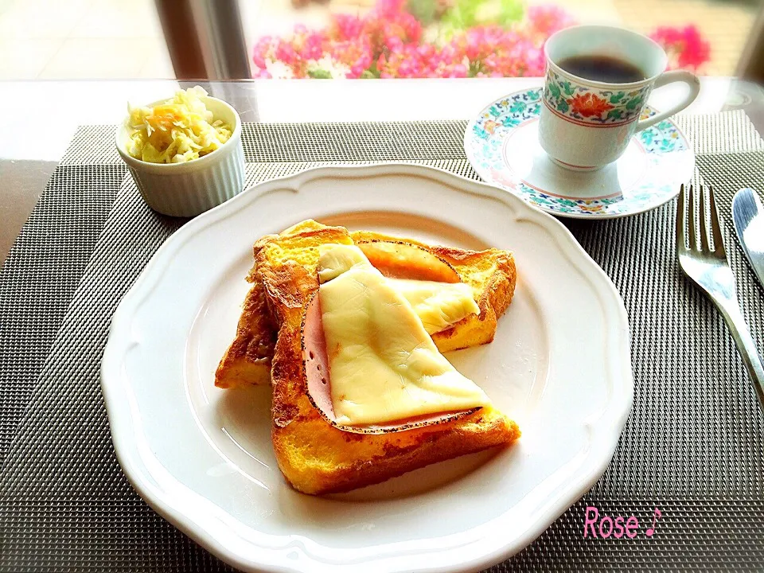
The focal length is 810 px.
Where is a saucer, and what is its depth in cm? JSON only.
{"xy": [567, 188], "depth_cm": 51.3}
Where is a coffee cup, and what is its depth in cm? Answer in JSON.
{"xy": [601, 94], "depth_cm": 48.8}
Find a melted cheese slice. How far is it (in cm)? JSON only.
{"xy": [382, 348], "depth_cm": 39.4}
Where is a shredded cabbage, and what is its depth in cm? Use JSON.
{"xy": [175, 129], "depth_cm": 49.5}
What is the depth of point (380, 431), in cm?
37.2
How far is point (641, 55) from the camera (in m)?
0.508
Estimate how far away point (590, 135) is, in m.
0.503
